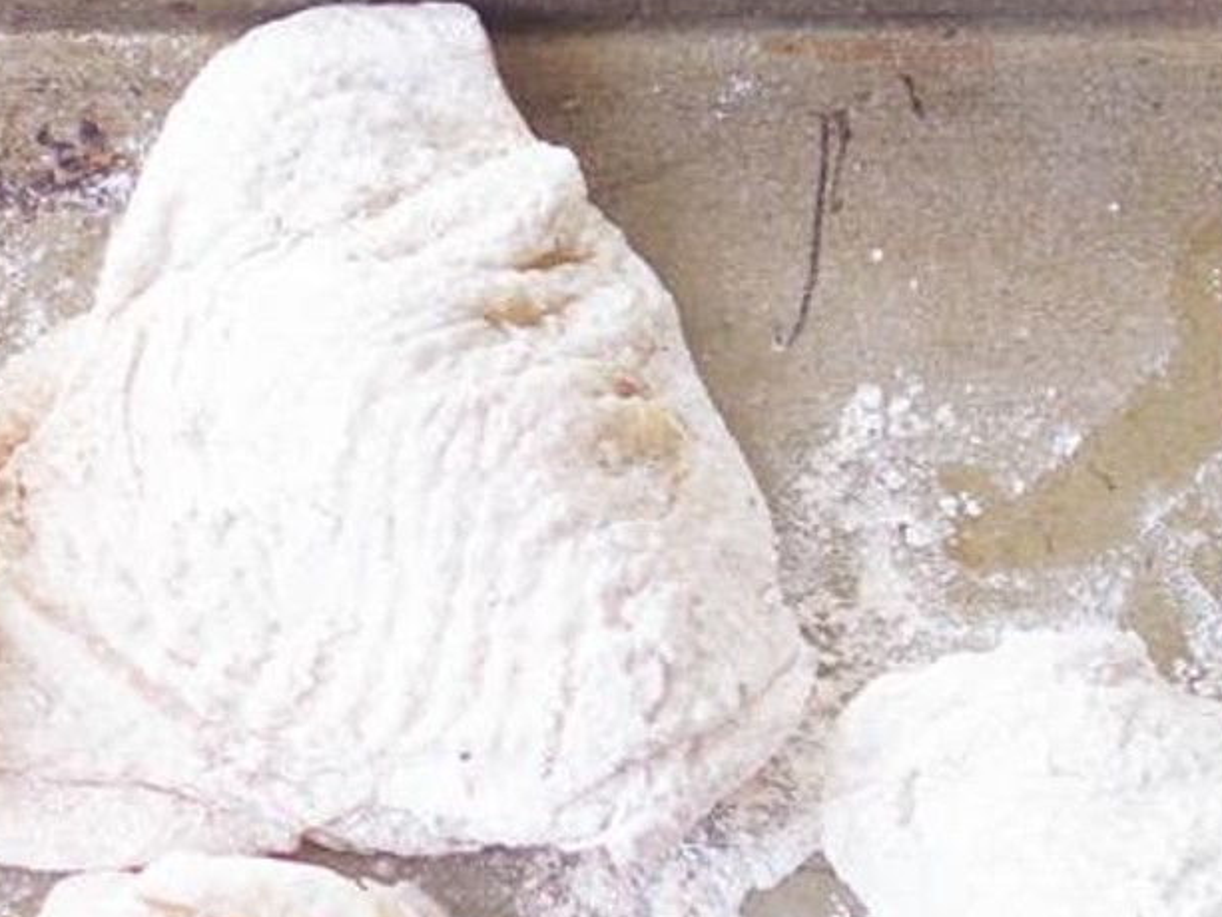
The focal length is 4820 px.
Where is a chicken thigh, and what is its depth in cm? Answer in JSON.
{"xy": [353, 501], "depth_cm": 59.1}
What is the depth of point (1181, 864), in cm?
58.8
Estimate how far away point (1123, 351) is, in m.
0.62
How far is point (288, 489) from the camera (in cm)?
59.2
